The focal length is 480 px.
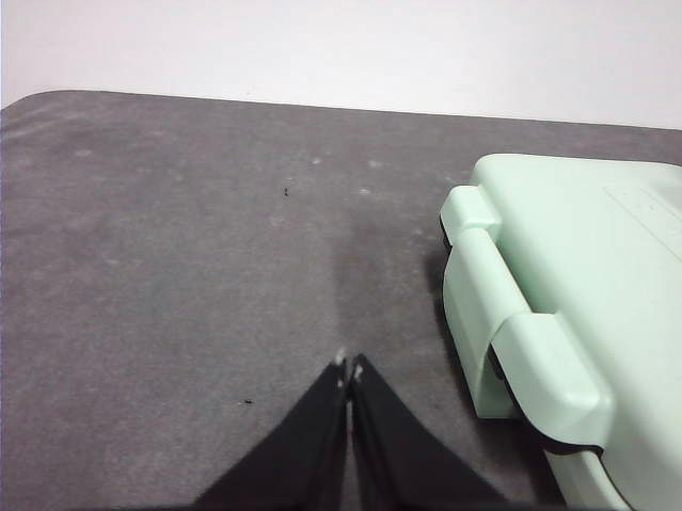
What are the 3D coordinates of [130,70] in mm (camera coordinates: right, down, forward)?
(-271, -239, 635)

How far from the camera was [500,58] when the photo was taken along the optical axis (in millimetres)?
649

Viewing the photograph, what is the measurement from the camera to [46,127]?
0.534 m

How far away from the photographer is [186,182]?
451 millimetres

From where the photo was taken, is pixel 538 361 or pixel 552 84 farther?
pixel 552 84

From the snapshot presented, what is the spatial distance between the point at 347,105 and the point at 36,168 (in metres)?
0.386

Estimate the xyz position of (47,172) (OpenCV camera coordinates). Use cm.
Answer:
(-26.5, -7.5, 44.6)

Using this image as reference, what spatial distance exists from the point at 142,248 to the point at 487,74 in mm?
517

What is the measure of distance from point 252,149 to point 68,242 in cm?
22.7

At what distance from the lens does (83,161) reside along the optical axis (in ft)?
1.545

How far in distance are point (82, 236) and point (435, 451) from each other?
35.8cm

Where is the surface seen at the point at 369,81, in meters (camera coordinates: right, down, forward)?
(0.039, -0.236, 0.659)

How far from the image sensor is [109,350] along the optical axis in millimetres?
275

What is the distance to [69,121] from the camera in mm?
556

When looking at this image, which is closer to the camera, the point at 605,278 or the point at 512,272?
the point at 605,278

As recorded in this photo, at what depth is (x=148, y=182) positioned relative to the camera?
445 millimetres

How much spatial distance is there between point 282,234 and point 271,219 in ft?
0.083

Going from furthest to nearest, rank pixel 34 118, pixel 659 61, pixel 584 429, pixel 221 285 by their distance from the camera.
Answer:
pixel 659 61, pixel 34 118, pixel 221 285, pixel 584 429

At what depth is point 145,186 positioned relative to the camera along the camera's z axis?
0.439 meters

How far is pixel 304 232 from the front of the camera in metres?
0.396

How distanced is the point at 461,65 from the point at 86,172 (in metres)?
0.478

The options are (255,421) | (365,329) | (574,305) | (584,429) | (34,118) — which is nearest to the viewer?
(584,429)

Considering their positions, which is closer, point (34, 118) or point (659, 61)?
point (34, 118)
